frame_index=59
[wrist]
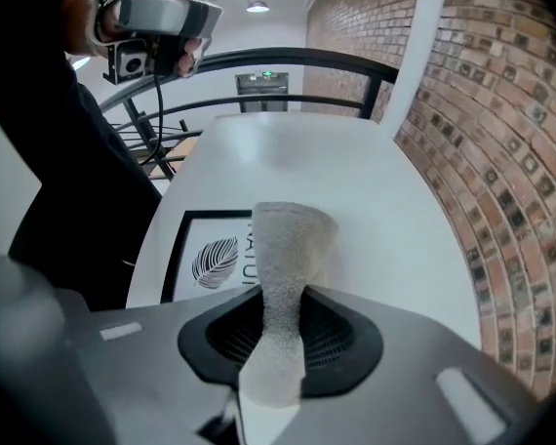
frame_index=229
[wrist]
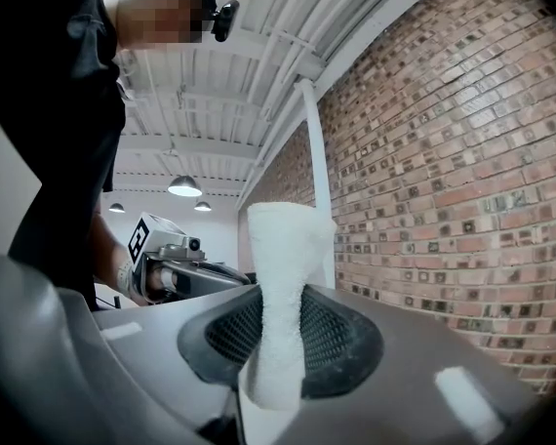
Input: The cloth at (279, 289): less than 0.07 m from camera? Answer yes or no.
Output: No.
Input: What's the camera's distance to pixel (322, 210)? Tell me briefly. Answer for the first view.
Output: It's about 0.222 m away.
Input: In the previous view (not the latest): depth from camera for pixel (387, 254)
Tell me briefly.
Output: Roughly 0.182 m from the viewpoint.
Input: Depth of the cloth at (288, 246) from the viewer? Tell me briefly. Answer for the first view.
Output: I'd say 0.107 m.
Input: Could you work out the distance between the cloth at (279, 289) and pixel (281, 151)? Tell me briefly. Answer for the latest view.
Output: It's about 2.017 m.
